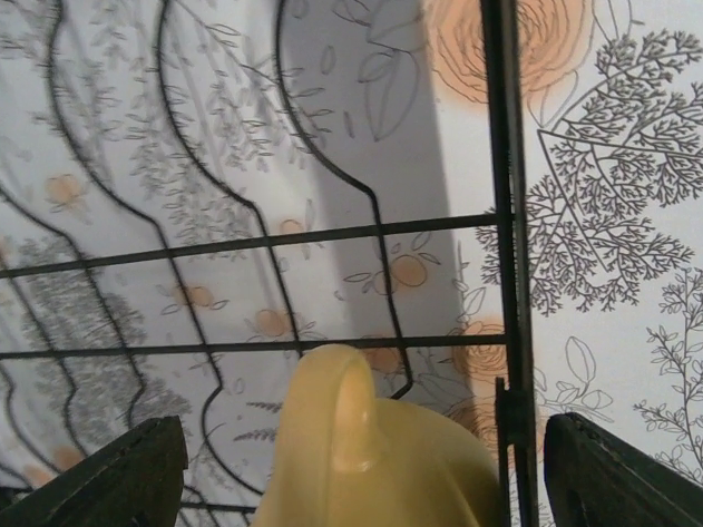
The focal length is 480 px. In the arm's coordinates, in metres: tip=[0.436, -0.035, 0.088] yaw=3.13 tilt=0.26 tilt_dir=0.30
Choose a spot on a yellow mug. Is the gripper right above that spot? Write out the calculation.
Yellow mug: at (380, 446)
Where the gripper would land: (419, 257)
Offset right in the picture ~ -0.002 m
Offset up in the picture ~ -0.027 m
Picture right, in the arm's axes = (cos(yaw), sin(yaw)) = (cos(3.13), sin(3.13)) = (-1.000, 0.012)
Picture up, in the arm's axes = (-sin(yaw), cos(yaw)) = (-0.012, -1.000)
Move = offset right * picture right + offset up * picture up = -0.002 * (-1.000, 0.012) + (-0.027) * (-0.012, -1.000) = (0.002, 0.027) m
Goal = tip + move = (0.436, -0.035) + (0.002, 0.027) = (0.438, -0.008) m
Length of the move = sqrt(0.002**2 + 0.027**2) = 0.027 m
Lined up (within 0.02 m)? 0.027 >= 0.02, so no
